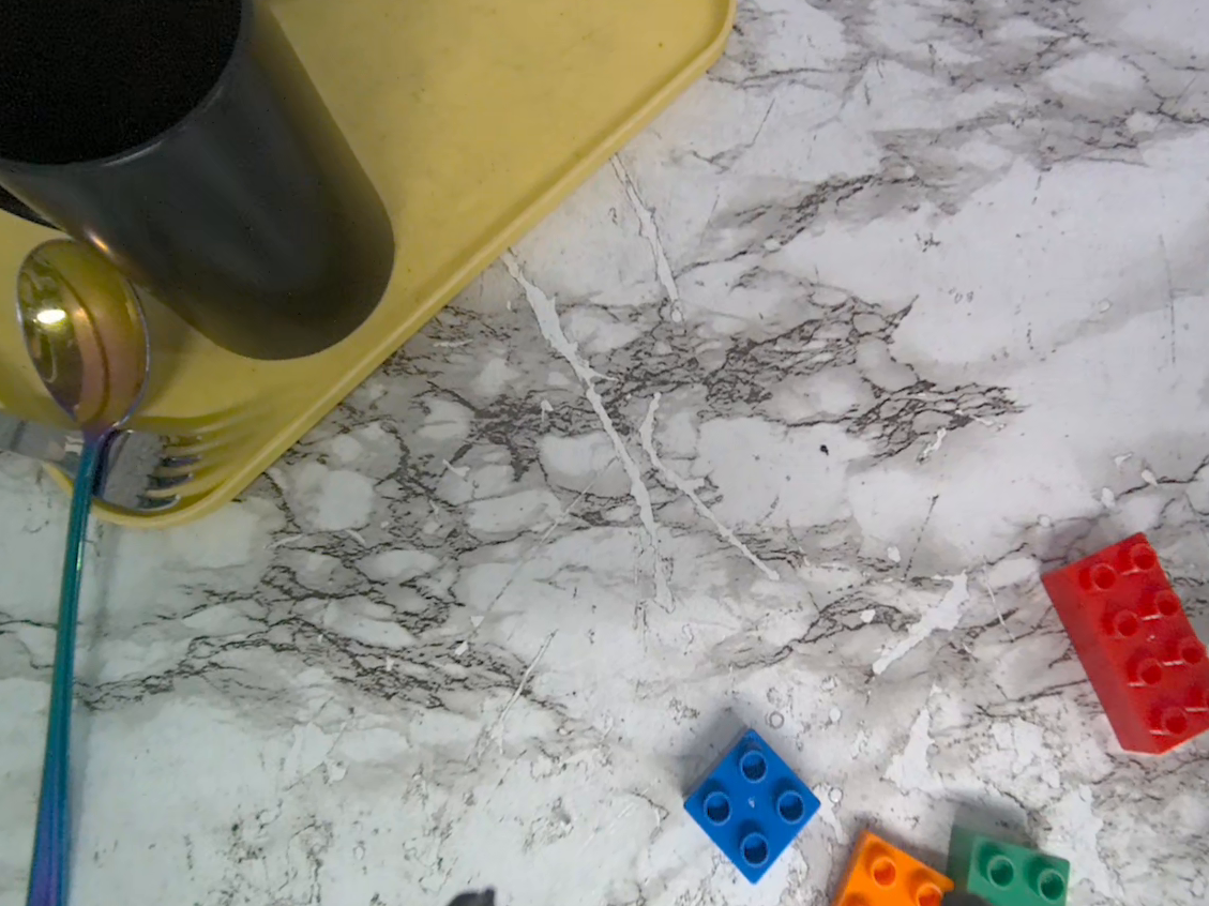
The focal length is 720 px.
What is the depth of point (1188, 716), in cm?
22.9
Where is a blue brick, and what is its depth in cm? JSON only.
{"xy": [750, 805], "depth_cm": 21.9}
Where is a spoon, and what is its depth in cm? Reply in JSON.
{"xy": [78, 301], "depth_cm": 21.9}
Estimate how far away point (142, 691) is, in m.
0.232
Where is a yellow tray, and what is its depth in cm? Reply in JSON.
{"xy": [500, 42], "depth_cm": 28.0}
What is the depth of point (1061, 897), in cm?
21.6
